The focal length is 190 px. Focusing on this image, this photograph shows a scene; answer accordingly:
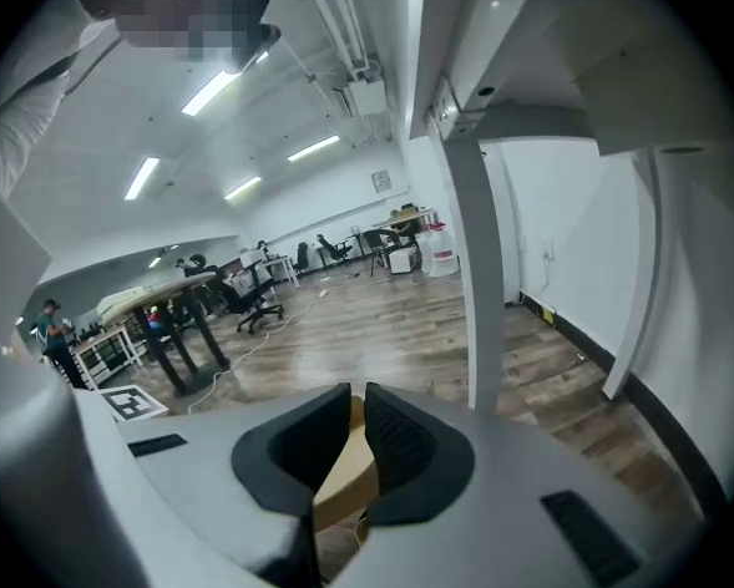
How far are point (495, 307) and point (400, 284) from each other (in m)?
1.82

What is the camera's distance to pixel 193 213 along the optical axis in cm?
395.6

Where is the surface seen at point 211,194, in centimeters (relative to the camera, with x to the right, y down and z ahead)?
(-450.7, -289.9, 414.6)

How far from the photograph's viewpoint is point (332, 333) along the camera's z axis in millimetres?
1402

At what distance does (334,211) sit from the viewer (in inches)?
189.53

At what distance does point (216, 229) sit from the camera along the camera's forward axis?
461.4cm

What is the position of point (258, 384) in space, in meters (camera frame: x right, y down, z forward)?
(-0.651, 0.549, 0.981)

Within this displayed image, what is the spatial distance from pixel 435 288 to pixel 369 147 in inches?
174.94

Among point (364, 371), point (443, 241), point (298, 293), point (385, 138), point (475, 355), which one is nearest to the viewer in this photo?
point (475, 355)

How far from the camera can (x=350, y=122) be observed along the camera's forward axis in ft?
10.71

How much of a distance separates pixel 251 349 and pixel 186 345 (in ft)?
6.46

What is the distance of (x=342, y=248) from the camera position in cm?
502.5

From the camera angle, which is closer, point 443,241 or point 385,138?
point 443,241

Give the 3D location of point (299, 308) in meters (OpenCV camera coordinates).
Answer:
(-0.865, 0.186, 2.340)

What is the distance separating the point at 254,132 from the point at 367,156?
2689mm

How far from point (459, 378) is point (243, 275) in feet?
7.32

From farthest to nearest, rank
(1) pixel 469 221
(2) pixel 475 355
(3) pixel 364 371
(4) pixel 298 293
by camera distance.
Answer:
(4) pixel 298 293
(3) pixel 364 371
(2) pixel 475 355
(1) pixel 469 221

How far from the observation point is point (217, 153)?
9.251 ft

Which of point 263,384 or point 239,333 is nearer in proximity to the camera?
point 263,384

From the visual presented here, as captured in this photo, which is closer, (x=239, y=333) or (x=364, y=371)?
(x=364, y=371)

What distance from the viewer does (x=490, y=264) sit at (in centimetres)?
22.6

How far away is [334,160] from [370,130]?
119.1 cm

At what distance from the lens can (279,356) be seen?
1263 mm
